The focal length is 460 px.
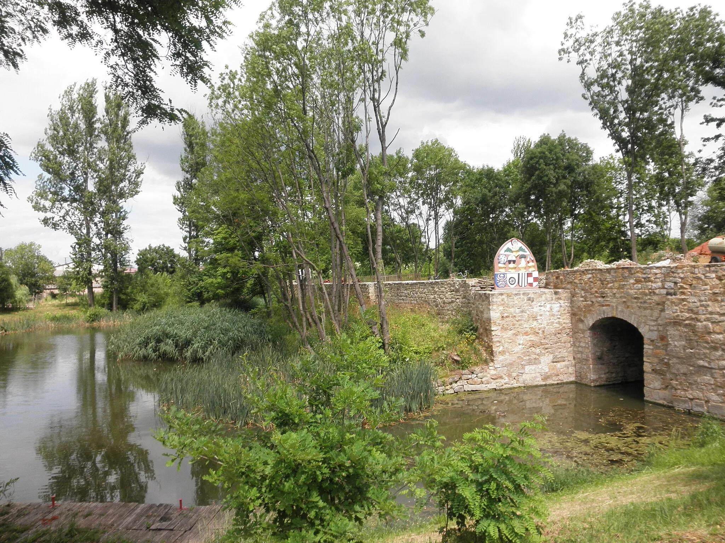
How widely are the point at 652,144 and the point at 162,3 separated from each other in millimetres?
20042

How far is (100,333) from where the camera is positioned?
25.1 m

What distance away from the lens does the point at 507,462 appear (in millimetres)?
3121

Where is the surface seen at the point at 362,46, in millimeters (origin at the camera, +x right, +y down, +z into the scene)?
(4, -5170, 10594)

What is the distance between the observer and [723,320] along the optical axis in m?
8.26

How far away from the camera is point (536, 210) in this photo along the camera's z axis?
79.3ft

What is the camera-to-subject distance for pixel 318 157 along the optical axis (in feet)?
41.4

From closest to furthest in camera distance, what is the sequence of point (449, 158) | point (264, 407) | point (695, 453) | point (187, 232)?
1. point (264, 407)
2. point (695, 453)
3. point (449, 158)
4. point (187, 232)

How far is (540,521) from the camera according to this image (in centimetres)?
370

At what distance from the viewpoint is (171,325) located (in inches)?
691

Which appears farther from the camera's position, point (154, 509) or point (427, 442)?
point (154, 509)

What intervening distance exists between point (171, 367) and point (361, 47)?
459 inches

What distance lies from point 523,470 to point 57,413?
10.8 metres

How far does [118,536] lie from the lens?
3947 millimetres

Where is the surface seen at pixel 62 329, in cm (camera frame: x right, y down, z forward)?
(-1777, 345, 2734)

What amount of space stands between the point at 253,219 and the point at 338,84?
5728 mm

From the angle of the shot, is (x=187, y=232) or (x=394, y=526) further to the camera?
(x=187, y=232)

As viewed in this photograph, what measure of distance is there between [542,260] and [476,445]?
2884 cm

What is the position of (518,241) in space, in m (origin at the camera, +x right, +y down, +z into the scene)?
(4.11, -0.80, 12.16)

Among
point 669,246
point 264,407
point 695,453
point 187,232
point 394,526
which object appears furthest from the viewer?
point 187,232

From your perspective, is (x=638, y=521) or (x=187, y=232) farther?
(x=187, y=232)

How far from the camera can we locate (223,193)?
1354 centimetres

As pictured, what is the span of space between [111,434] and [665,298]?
36.8 feet
